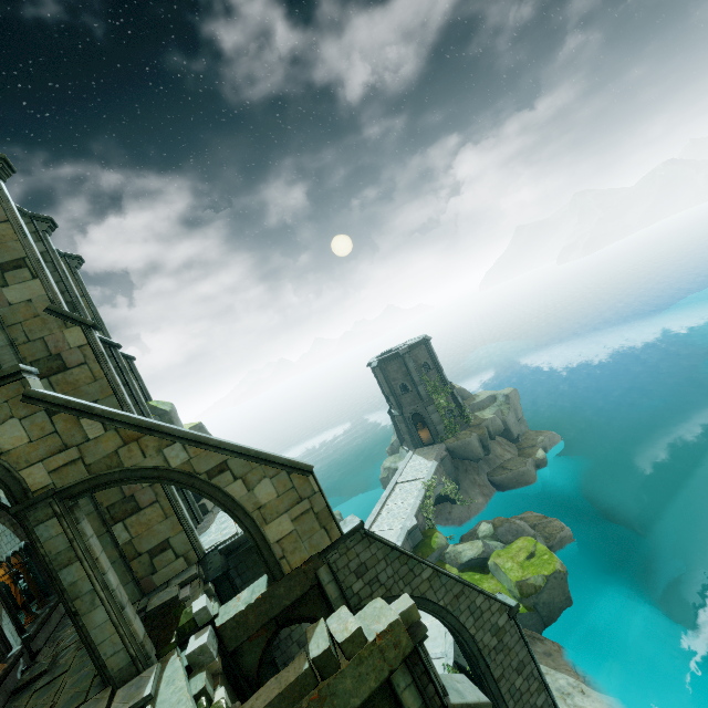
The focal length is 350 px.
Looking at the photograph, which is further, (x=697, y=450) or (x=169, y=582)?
(x=697, y=450)

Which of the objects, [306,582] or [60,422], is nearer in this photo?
[60,422]

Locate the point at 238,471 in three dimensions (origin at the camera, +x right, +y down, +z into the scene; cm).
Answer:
(-318, 324, 973)

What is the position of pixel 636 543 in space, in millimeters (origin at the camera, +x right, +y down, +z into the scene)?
(20036, 13449, 25094)

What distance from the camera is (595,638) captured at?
17844mm

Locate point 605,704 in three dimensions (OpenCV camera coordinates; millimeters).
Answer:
(10281, 14303, 14461)

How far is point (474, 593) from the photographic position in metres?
12.2

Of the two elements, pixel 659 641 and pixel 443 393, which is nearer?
pixel 659 641

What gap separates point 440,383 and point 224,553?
2686 cm

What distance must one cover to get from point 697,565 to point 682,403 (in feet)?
73.9

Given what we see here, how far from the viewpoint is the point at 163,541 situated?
1234 cm

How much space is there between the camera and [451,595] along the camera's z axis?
11.8m

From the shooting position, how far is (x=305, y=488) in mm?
10398

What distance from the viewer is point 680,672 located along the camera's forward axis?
15445 millimetres

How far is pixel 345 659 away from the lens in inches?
248

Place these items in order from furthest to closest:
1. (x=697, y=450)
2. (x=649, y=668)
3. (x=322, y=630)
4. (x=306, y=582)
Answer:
(x=697, y=450), (x=649, y=668), (x=306, y=582), (x=322, y=630)

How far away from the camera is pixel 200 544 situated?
12.9 m

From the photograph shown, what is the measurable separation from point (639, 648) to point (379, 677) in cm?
1860

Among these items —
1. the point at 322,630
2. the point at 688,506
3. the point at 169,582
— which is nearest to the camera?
the point at 322,630

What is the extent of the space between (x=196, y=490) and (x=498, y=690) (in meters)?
12.3

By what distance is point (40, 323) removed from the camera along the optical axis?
11852mm

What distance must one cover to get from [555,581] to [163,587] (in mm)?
18079

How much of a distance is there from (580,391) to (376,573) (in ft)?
208
